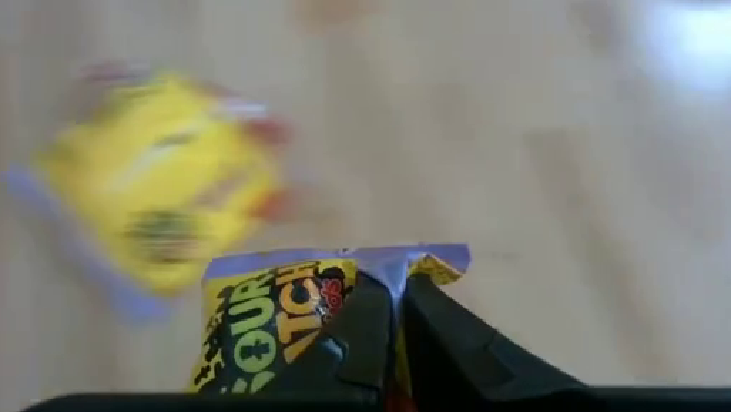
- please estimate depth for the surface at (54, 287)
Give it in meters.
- That's 0.17 meters.
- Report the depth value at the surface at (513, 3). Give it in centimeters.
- Close to 23 centimeters.
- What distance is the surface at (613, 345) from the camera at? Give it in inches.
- About 7 inches.
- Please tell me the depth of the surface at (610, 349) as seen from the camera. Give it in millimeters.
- Roughly 168 millimeters.
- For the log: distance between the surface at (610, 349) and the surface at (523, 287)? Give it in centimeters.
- About 4 centimeters.
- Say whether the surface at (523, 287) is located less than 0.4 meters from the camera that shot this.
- Yep
